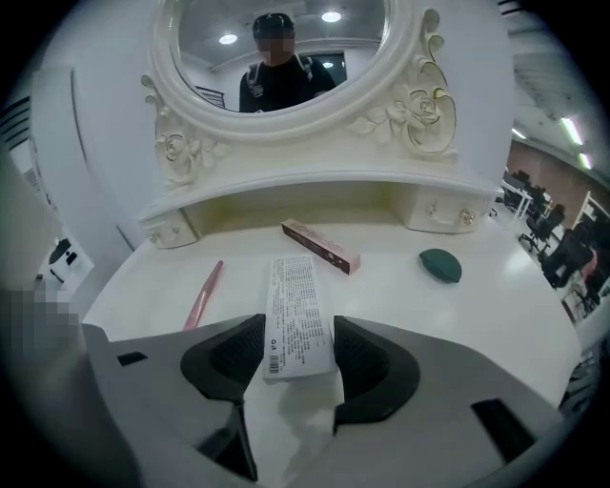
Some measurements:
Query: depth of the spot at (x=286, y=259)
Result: 17.6 cm.
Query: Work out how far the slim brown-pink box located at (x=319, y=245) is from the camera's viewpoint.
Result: 17.1 cm.
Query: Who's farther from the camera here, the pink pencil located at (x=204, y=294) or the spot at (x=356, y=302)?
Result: The pink pencil located at (x=204, y=294).
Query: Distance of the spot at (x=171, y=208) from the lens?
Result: 19.8 cm.
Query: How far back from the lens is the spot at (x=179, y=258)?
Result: 22.0 cm.
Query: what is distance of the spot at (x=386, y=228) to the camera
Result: 20.9 cm.
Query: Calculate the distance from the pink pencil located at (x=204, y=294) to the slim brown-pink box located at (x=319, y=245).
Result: 15.1 cm.
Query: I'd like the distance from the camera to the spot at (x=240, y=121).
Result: 19.9 cm.
